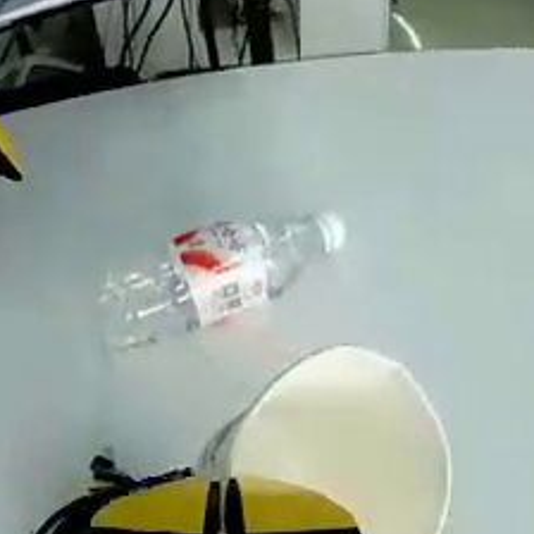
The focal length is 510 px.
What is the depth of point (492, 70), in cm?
52.5
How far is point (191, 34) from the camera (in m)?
1.82
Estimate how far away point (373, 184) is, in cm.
41.0
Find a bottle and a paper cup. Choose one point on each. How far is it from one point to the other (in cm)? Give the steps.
Bottle: at (225, 268), depth ~ 30.3 cm
Paper cup: at (342, 427), depth ~ 13.4 cm
Gap across the image ~ 4.9 cm
Depth gap = 30.3 - 13.4 = 16.9 cm
Distance = sqrt(gap across the image**2 + depth gap**2) = sqrt(4.9**2 + 16.9**2) = 17.6 cm
